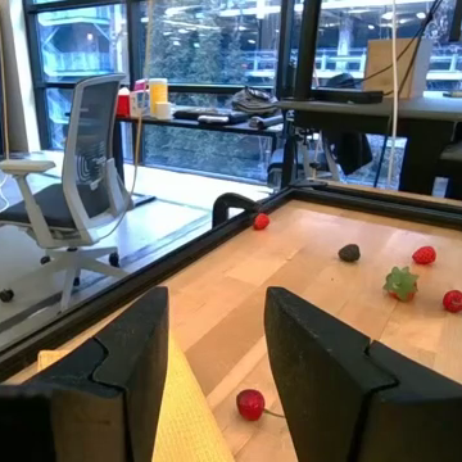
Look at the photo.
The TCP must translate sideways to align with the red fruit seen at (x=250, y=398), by 44 mm to the right.
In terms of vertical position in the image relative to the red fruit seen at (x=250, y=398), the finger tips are further up.
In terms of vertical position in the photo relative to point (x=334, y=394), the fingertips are further up.
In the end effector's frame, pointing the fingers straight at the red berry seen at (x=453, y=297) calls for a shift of 287 mm to the right and 162 mm down.
